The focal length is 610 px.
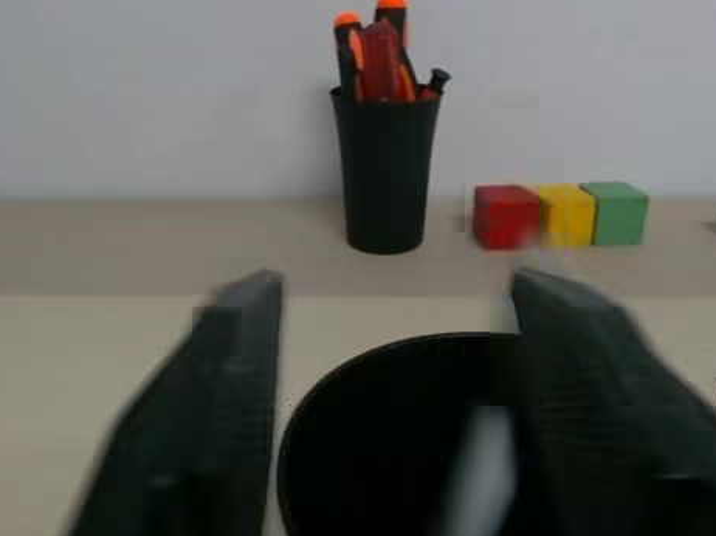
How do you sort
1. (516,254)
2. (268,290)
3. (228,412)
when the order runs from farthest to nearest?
(516,254) → (268,290) → (228,412)

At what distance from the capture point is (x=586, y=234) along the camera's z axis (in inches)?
18.56

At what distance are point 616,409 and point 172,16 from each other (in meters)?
0.53

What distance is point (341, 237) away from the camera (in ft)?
1.61

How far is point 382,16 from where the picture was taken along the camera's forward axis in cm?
42.8

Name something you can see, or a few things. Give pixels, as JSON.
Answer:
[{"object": "cup", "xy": [426, 457]}, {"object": "white marker", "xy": [473, 488]}]

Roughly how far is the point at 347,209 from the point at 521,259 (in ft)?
0.44

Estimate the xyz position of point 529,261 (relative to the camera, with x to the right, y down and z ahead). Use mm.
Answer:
(125, -5, 454)

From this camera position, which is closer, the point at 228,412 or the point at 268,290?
the point at 228,412

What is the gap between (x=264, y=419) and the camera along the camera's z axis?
81mm

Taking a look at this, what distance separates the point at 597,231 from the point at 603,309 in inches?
16.53

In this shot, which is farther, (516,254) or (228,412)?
(516,254)

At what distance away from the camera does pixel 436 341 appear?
161 mm

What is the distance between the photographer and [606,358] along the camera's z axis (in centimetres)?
7.3

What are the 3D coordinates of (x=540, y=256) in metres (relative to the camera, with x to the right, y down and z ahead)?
(0.135, -0.009, 0.460)

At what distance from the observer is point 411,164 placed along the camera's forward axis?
437 mm

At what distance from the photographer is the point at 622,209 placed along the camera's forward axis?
46.6 cm
